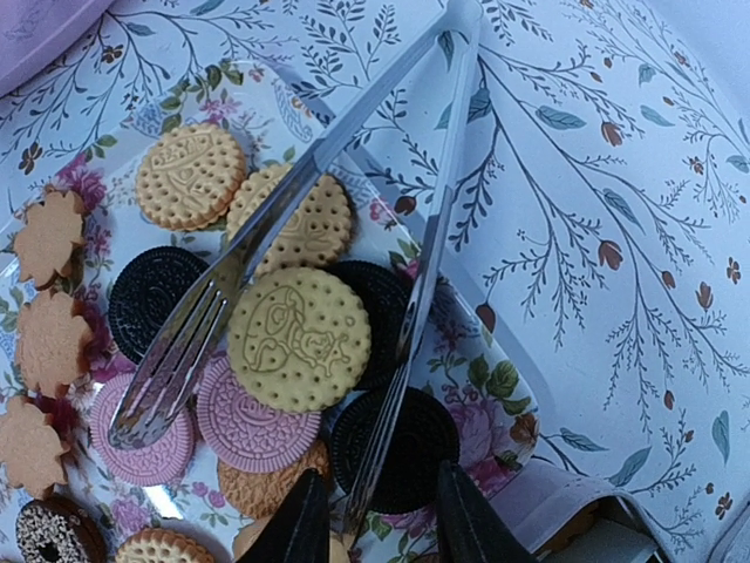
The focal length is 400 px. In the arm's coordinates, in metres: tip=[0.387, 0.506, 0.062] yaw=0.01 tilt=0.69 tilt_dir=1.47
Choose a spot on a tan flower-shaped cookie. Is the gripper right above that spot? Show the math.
Tan flower-shaped cookie: at (45, 243)
Going straight down, the gripper lands at: (372, 460)
Error right in the image ~ -0.138 m
Error up in the image ~ 0.077 m
Image right, in the arm's axes = (cos(yaw), sin(yaw)) = (cos(0.01), sin(0.01)) = (1.000, 0.010)
Image up, in the arm's axes = (-sin(yaw), cos(yaw)) = (-0.010, 1.000)
Move = error right * image right + error up * image up = -0.138 * (1.000, 0.010) + 0.077 * (-0.010, 1.000) = (-0.139, 0.076) m
Goal = tip + move = (0.387, 0.506) + (-0.139, 0.076) = (0.248, 0.582) m
Distance to move = sqrt((-0.139)**2 + 0.076**2) = 0.158 m
Lined up (within 0.02 m)? 0.158 >= 0.02, so no
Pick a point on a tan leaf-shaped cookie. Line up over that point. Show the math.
Tan leaf-shaped cookie: at (55, 334)
Going straight down, the gripper lands at: (372, 460)
Error right in the image ~ -0.124 m
Error up in the image ~ 0.039 m
Image right, in the arm's axes = (cos(yaw), sin(yaw)) = (cos(0.01), sin(0.01)) = (1.000, 0.010)
Image up, in the arm's axes = (-sin(yaw), cos(yaw)) = (-0.010, 1.000)
Move = error right * image right + error up * image up = -0.124 * (1.000, 0.010) + 0.039 * (-0.010, 1.000) = (-0.124, 0.038) m
Goal = tip + move = (0.387, 0.506) + (-0.124, 0.038) = (0.263, 0.544) m
Distance to move = sqrt((-0.124)**2 + 0.038**2) = 0.130 m
Lined up before moving (within 0.02 m)? 0.130 >= 0.02, so no
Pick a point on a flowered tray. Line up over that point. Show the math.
Flowered tray: at (462, 366)
Going straight down, the gripper lands at: (372, 460)
Error right in the image ~ 0.036 m
Error up in the image ~ 0.032 m
Image right, in the arm's axes = (cos(yaw), sin(yaw)) = (cos(0.01), sin(0.01)) = (1.000, 0.010)
Image up, in the arm's axes = (-sin(yaw), cos(yaw)) = (-0.010, 1.000)
Move = error right * image right + error up * image up = 0.036 * (1.000, 0.010) + 0.032 * (-0.010, 1.000) = (0.036, 0.032) m
Goal = tip + move = (0.387, 0.506) + (0.036, 0.032) = (0.423, 0.538) m
Distance to move = sqrt(0.036**2 + 0.032**2) = 0.048 m
Lined up before moving (within 0.02 m)? 0.048 >= 0.02, so no
